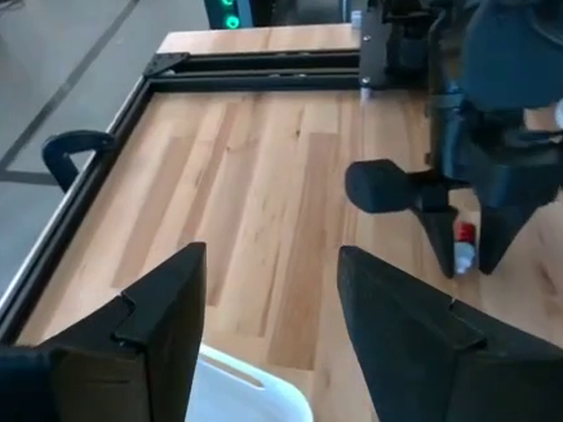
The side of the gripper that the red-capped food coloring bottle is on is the right.
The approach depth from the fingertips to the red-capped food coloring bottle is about 0.244 meters.
